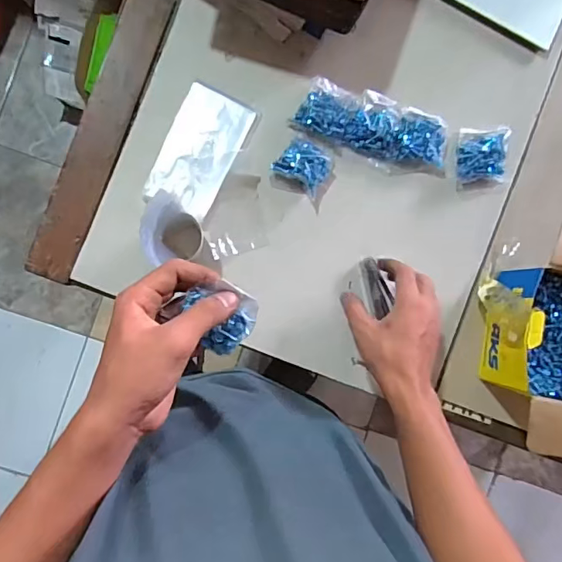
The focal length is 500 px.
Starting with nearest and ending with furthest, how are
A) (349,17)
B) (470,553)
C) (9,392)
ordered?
1. (470,553)
2. (349,17)
3. (9,392)

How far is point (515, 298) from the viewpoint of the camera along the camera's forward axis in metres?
0.594

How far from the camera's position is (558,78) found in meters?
0.679

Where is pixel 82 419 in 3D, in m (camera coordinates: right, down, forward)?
(-0.132, 0.092, 0.320)

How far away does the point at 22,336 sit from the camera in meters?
1.288

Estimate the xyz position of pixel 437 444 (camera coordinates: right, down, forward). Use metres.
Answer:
(0.142, 0.149, 0.454)

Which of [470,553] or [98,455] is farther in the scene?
[470,553]

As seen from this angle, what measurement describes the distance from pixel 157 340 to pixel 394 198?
1.371ft

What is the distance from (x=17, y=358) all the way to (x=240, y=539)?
1.225m

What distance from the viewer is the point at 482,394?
0.682 m

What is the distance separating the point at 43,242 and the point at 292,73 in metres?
0.365

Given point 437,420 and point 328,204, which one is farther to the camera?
point 328,204

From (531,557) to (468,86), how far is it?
141.8 cm

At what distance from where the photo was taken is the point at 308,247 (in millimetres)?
629

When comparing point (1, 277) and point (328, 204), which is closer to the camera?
point (328, 204)

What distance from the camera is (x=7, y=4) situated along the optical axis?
1.225 metres

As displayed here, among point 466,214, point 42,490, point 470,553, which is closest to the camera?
point 42,490

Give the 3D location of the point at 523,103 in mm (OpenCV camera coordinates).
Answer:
(317, -232, 676)

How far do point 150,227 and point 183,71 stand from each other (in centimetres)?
25.6

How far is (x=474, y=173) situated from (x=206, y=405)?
0.448 meters

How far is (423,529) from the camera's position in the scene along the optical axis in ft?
1.422

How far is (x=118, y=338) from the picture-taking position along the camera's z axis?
1.112ft

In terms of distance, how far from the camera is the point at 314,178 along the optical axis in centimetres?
60.6
